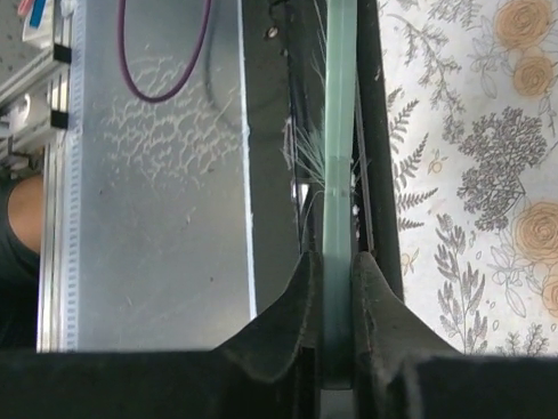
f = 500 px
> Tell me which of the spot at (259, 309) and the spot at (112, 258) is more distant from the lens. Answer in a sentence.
From the camera's viewpoint, the farther of the spot at (259, 309) and the spot at (112, 258) is the spot at (112, 258).
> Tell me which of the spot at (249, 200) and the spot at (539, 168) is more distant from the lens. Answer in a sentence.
From the camera's viewpoint, the farther of the spot at (249, 200) and the spot at (539, 168) is the spot at (249, 200).
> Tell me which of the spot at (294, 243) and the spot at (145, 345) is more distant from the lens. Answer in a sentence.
From the camera's viewpoint, the farther of the spot at (294, 243) and the spot at (145, 345) is the spot at (145, 345).
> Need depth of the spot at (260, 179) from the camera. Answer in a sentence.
The spot at (260, 179) is at a depth of 47.8 centimetres.
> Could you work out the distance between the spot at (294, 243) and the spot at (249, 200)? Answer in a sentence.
The segment joining the spot at (294, 243) and the spot at (249, 200) has a length of 7.4 centimetres.
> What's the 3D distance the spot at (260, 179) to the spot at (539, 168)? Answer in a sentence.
In the real scene, the spot at (260, 179) and the spot at (539, 168) are separated by 25.5 centimetres, point to point.
